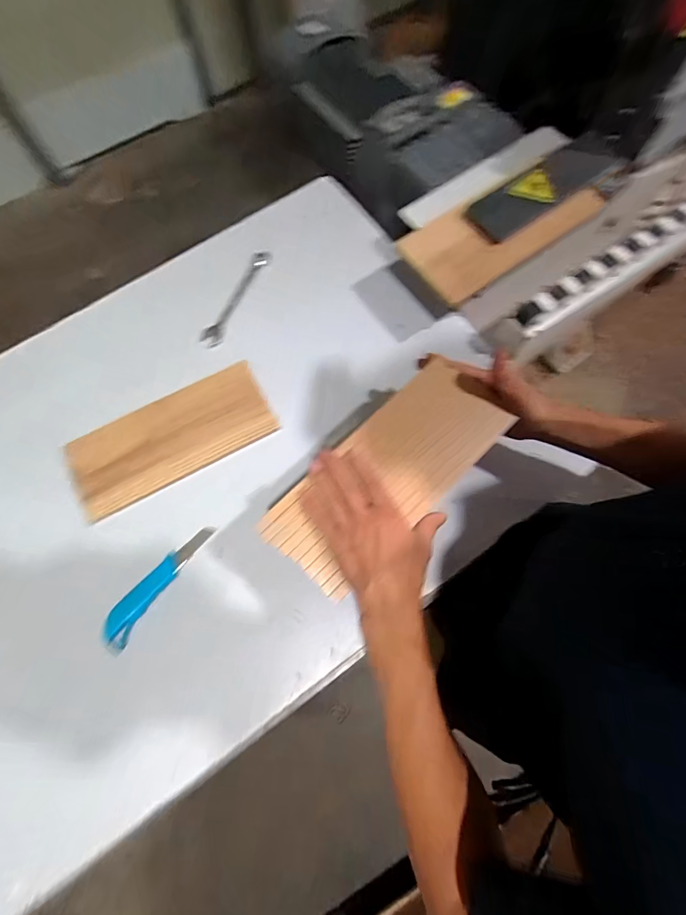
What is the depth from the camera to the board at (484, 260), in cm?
60.1
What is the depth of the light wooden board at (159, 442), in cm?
59.3
